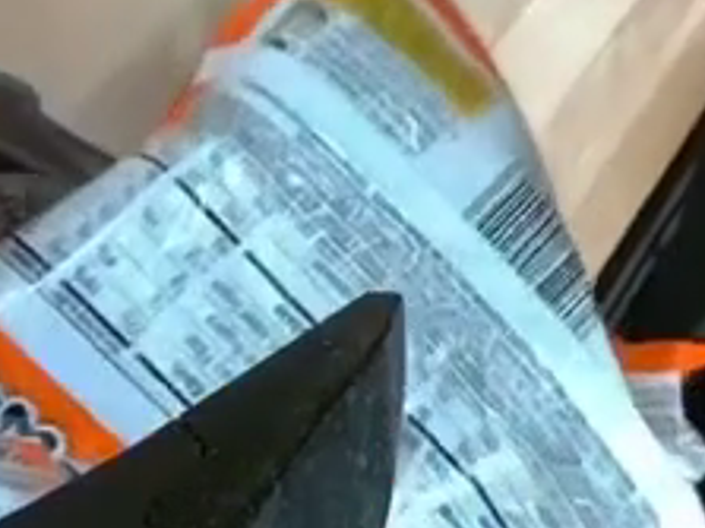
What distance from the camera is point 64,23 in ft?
0.77

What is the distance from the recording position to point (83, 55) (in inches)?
9.45

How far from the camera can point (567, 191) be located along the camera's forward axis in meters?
0.41

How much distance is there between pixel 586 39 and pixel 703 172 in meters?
0.20

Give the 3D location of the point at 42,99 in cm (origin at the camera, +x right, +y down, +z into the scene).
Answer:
(-6.8, -3.7, 23.7)

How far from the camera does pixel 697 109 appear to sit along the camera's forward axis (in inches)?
18.60

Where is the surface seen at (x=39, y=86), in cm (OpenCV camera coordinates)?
(-6.8, -4.0, 23.5)

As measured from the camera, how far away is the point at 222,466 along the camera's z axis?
71mm

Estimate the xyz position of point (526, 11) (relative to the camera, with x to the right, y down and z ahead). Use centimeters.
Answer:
(6.1, -8.9, 35.1)

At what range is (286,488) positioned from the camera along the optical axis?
2.81 inches

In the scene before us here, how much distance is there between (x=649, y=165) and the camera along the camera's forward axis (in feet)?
1.49

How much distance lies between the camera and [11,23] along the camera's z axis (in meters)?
0.23

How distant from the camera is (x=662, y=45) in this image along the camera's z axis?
428 millimetres
